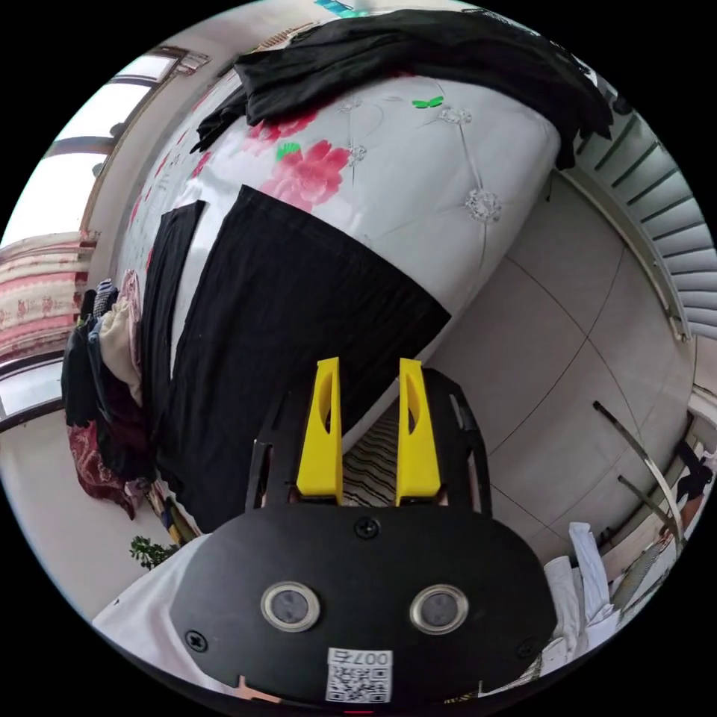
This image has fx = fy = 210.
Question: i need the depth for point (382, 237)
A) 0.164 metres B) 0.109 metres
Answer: A

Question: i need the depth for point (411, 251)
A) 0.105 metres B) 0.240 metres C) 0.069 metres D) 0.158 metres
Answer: D

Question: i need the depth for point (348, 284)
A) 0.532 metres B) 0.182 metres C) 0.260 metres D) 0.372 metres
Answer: B

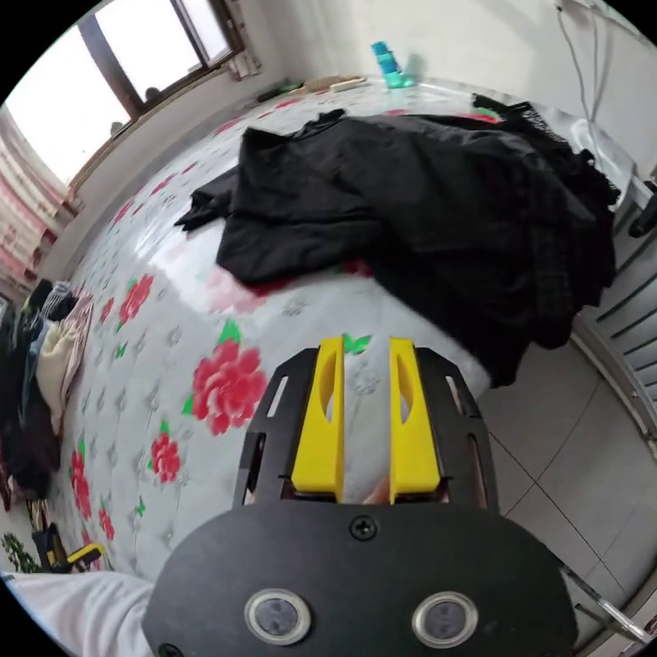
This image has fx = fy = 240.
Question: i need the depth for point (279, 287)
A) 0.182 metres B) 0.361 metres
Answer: B

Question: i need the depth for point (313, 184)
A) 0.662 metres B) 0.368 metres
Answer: B

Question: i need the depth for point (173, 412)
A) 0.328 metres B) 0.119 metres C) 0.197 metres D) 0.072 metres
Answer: A

